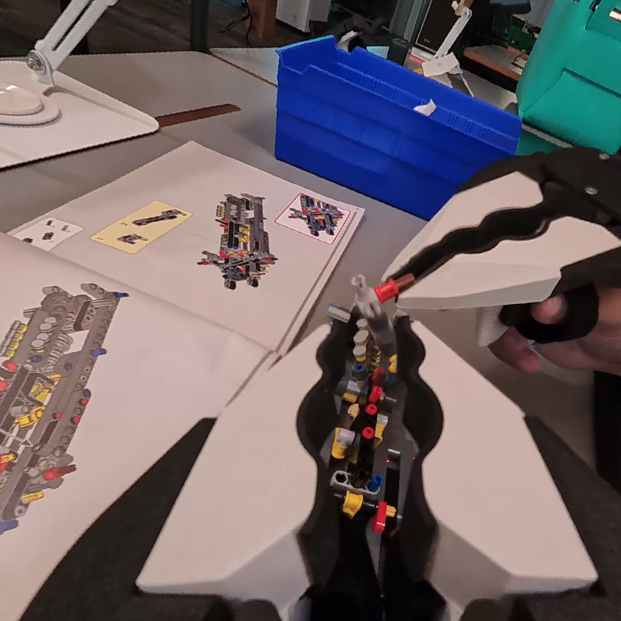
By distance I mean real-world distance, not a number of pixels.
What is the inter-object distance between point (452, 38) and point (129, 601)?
175.4cm

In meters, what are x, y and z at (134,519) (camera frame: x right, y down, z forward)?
(-0.029, 0.036, 0.073)

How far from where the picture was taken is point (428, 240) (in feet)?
0.563

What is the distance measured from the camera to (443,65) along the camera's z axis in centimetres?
133.0

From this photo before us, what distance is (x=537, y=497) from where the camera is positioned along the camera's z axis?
2.64 inches

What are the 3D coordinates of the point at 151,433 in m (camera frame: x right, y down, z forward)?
(-0.074, 0.062, 0.219)

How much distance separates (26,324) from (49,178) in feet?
0.633

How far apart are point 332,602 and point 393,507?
2.22 inches

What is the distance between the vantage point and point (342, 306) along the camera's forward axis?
349 millimetres

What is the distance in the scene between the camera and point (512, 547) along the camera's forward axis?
59 millimetres

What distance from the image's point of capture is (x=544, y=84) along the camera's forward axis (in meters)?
1.157

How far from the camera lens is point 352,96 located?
0.472 m

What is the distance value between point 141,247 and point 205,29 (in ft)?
1.939

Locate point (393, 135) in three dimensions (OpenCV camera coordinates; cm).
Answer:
(9.2, -17.6, 47.9)

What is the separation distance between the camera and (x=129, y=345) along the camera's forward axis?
25.0 centimetres

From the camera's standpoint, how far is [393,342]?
0.164 m

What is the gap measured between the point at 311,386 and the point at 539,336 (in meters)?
0.138
